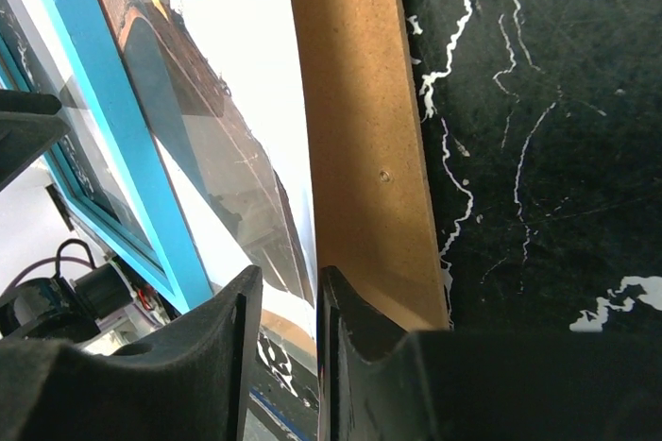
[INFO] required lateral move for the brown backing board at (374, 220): Right
